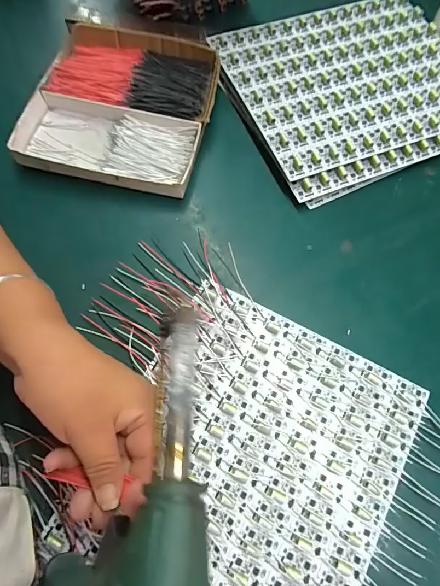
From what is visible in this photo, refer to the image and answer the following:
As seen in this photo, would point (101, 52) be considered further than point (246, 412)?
Yes

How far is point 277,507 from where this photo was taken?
0.840ft

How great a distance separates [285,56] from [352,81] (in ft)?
0.286

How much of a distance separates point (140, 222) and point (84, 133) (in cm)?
13.4

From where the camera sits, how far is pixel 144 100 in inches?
17.59

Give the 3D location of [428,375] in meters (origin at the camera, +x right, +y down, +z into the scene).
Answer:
(0.203, 0.086, 0.314)

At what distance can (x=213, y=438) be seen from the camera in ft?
0.927

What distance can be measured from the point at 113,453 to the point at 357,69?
505 millimetres

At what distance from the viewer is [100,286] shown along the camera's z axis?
348 mm

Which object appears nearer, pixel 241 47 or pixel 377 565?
pixel 377 565

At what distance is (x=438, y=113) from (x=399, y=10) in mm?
177

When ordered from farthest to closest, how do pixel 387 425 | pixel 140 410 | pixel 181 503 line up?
pixel 387 425 → pixel 140 410 → pixel 181 503

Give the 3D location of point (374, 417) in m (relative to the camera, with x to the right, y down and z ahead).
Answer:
(0.141, 0.119, 0.291)

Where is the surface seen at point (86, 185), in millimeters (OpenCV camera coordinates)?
(-145, -108, 418)

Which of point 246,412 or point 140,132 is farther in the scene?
point 140,132

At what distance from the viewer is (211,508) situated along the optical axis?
0.256m

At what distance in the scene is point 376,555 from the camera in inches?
9.41

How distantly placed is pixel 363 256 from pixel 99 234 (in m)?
0.280

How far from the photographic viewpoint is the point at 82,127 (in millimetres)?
446

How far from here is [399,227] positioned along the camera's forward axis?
1.270ft

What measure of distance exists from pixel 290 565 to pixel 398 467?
0.405ft

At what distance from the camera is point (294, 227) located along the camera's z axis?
38.8 centimetres

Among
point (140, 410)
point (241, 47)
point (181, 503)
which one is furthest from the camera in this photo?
point (241, 47)
